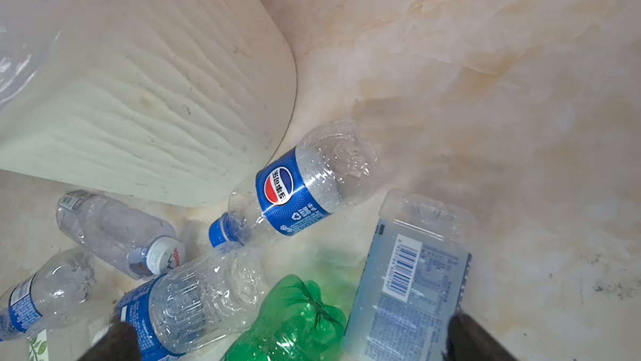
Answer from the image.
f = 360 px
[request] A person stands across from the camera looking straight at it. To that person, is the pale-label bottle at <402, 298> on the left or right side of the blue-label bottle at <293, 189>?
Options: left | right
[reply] left
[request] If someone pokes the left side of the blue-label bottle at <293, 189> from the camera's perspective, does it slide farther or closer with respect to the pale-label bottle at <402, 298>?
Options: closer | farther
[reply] closer
